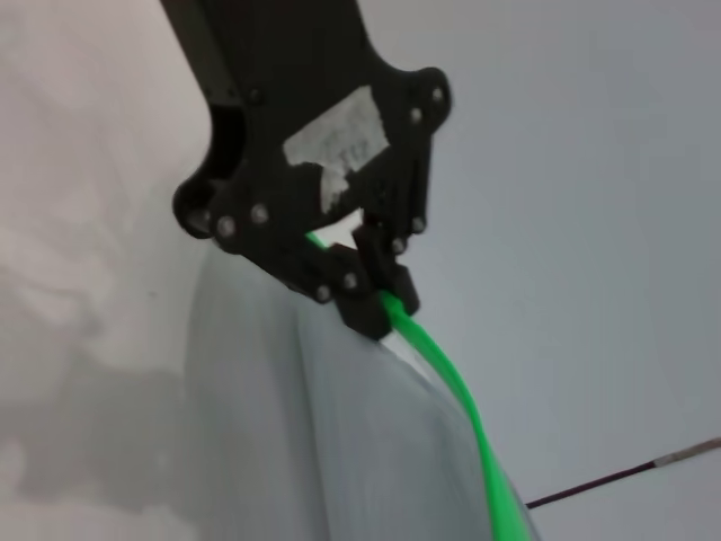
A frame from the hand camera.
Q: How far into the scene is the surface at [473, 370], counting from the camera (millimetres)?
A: Close to 479 mm.
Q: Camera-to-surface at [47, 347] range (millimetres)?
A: I'd estimate 294 mm.
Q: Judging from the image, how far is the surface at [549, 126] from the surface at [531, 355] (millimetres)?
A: I get 152 mm.
